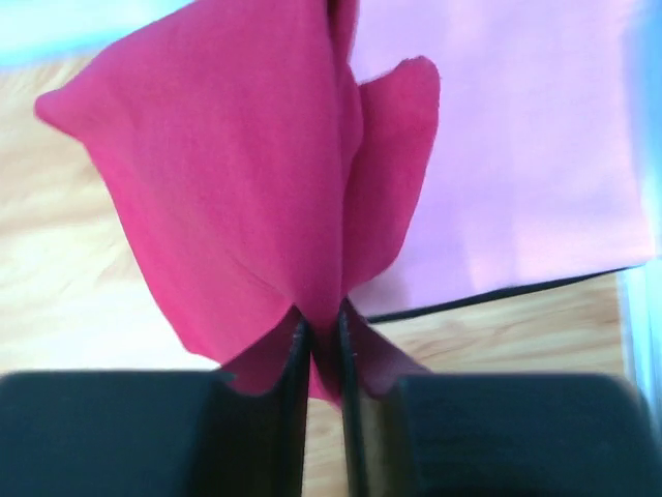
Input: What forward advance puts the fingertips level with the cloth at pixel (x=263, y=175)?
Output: About 24 mm.
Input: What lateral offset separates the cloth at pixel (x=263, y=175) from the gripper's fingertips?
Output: 20 mm left.
